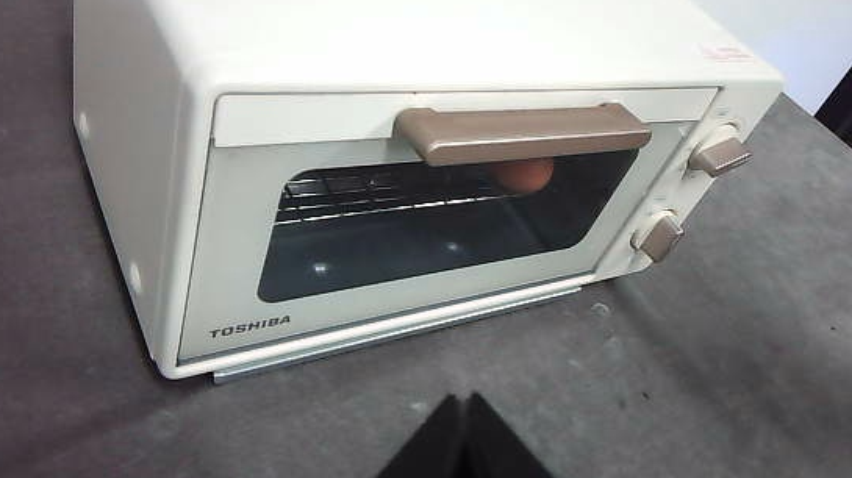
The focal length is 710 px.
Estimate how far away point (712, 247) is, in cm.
67.2
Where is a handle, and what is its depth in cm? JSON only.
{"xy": [447, 139], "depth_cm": 28.6}
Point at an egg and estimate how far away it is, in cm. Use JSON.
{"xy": [527, 175], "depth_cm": 38.5}
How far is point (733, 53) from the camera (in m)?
0.44
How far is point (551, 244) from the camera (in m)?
0.46
